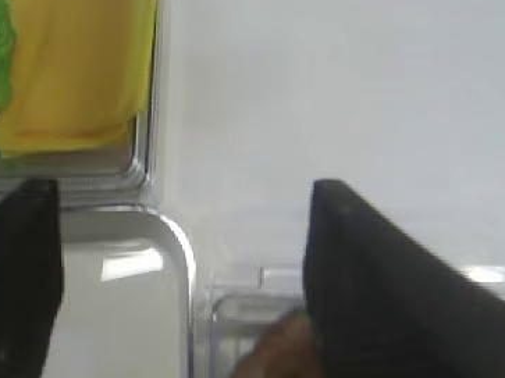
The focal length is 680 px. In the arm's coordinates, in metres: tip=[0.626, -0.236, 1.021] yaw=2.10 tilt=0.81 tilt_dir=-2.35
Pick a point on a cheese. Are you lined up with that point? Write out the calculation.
Cheese: at (81, 49)
Going straight down, the gripper lands at: (290, 308)
Gap right in the picture ≈ -0.089 m
Gap up in the picture ≈ 0.117 m
Picture right, in the arm's axes = (cos(yaw), sin(yaw)) = (cos(2.10), sin(2.10)) = (-0.505, 0.863)
Picture up, in the arm's axes = (-sin(yaw), cos(yaw)) = (-0.863, -0.505)
Move = gap right × picture right + gap up × picture up = -0.089 × (-0.505, 0.863) + 0.117 × (-0.863, -0.505) = (-0.056, -0.136) m
Target = tip + move = (0.626, -0.236) + (-0.056, -0.136) = (0.570, -0.372) m
Length of the move = √((-0.056)² + (-0.136)²) = 0.147 m
Lined up (within 0.02 m)? 0.147 ≥ 0.02, so no
